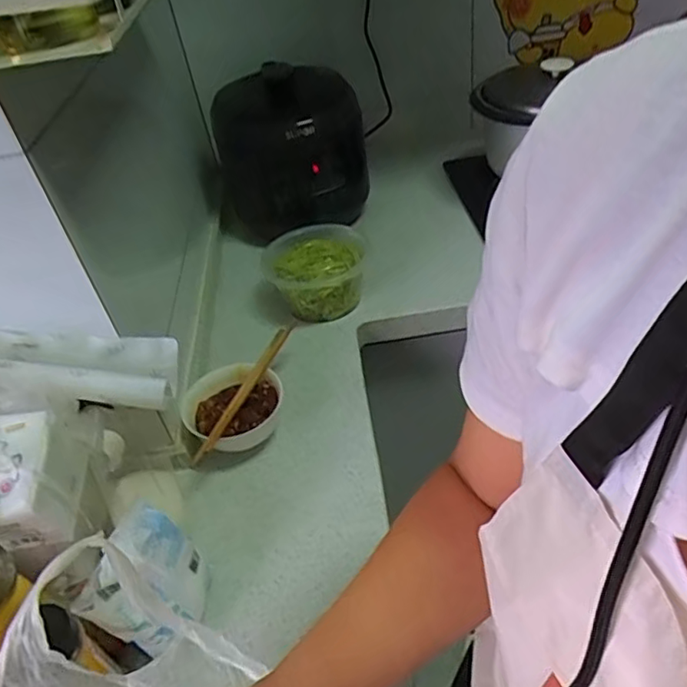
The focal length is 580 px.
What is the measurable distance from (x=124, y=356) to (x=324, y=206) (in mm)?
517

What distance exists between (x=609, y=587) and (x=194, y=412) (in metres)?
0.62

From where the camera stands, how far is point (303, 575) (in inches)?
23.88

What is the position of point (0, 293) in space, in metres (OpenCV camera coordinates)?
(-0.383, -0.055, 0.652)

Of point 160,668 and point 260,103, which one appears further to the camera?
point 260,103

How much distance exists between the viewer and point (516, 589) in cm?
27.6

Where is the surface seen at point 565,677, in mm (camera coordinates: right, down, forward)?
(96, 144, 252)

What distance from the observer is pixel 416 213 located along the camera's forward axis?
4.077ft

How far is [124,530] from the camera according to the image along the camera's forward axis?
0.52m

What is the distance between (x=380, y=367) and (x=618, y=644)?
0.81 meters

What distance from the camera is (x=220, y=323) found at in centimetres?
112.5

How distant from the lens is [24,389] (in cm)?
53.6

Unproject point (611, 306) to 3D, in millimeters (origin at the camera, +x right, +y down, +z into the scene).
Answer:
(100, -14, 219)

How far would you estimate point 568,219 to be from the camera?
0.23 meters

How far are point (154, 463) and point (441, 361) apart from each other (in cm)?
58.2

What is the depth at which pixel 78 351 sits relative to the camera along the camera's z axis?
24.05 inches

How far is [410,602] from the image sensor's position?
1.096 feet

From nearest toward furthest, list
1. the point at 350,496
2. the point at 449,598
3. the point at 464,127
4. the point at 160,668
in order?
the point at 449,598 < the point at 160,668 < the point at 350,496 < the point at 464,127

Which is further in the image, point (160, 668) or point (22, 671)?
point (160, 668)

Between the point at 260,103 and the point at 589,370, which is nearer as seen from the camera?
the point at 589,370

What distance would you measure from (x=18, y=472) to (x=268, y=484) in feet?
1.00

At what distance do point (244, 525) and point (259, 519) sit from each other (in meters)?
0.02

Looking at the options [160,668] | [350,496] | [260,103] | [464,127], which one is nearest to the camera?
[160,668]
